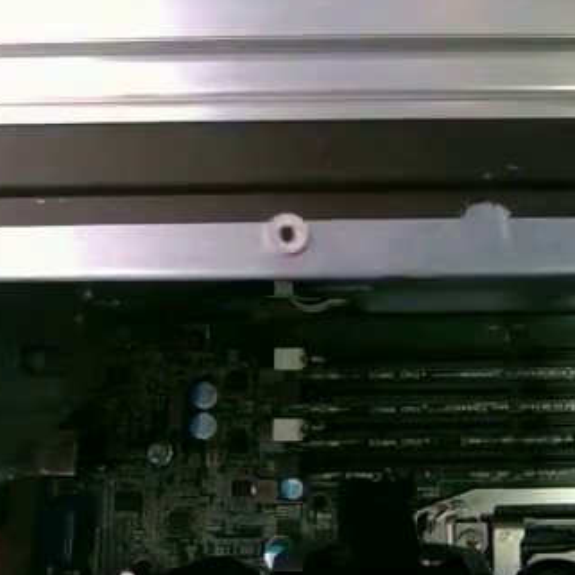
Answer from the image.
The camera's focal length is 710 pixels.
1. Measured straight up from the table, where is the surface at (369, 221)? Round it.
7 inches.
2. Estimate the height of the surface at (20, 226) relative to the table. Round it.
7 inches.
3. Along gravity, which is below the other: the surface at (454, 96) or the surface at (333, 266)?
The surface at (454, 96).
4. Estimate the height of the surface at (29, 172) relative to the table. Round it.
7 inches.
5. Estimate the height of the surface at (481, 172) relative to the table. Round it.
7 inches.
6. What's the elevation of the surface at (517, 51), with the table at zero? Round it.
0 inches.
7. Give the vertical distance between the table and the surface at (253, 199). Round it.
7 inches.
